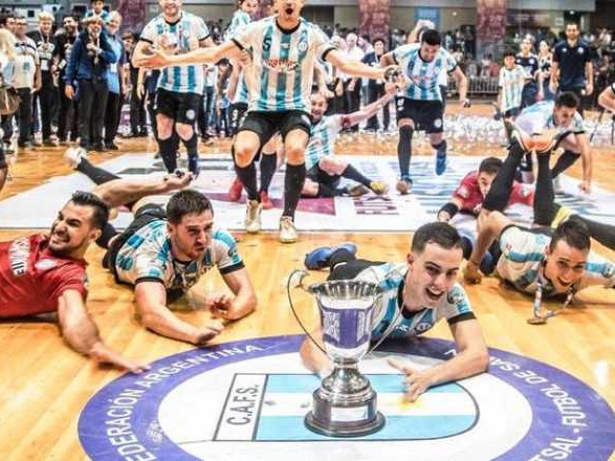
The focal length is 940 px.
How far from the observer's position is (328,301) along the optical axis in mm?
2677

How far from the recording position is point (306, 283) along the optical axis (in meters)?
4.88

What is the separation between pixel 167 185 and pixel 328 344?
2.54 m

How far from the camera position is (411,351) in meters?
3.63

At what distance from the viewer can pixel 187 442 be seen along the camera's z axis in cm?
270

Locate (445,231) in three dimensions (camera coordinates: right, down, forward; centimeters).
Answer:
(46, 0, 312)

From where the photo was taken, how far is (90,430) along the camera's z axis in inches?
111

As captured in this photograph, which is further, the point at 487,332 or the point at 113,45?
the point at 113,45

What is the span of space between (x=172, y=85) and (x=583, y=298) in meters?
4.37

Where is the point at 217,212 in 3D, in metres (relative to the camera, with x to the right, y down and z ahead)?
(-0.66, -0.14, 6.95)

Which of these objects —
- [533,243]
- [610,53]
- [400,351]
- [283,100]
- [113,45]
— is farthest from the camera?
[610,53]

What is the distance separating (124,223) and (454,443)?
161 inches

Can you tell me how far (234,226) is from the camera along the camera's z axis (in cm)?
639

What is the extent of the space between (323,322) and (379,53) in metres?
14.9

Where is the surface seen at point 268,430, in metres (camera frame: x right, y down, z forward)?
(-0.11, 0.59, 2.79)

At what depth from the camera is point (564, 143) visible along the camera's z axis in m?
7.86

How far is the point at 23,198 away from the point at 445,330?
452 cm

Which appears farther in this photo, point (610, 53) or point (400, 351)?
point (610, 53)

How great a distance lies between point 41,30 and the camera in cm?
1304

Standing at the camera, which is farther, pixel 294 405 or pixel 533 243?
pixel 533 243

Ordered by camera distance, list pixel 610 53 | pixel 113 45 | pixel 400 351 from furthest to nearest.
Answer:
1. pixel 610 53
2. pixel 113 45
3. pixel 400 351

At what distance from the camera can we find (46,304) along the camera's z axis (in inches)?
158

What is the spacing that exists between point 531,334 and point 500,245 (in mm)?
795
